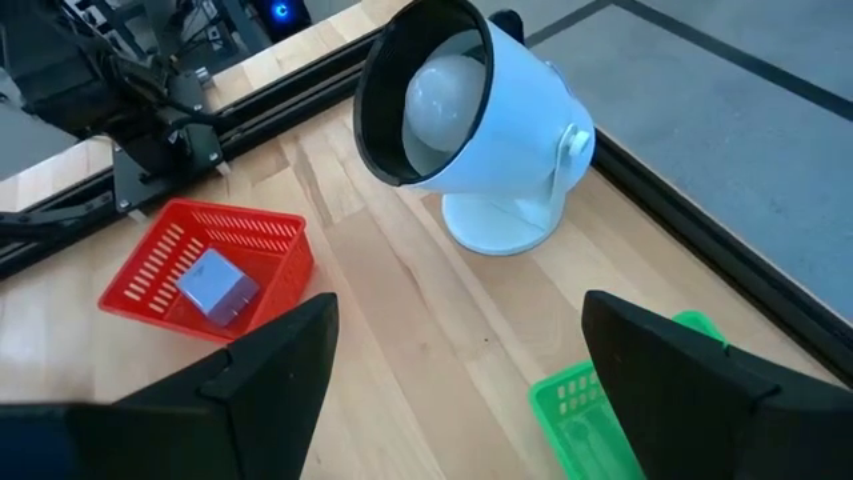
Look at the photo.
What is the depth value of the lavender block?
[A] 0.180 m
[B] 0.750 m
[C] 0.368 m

[C]

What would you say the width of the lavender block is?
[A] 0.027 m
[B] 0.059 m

[B]

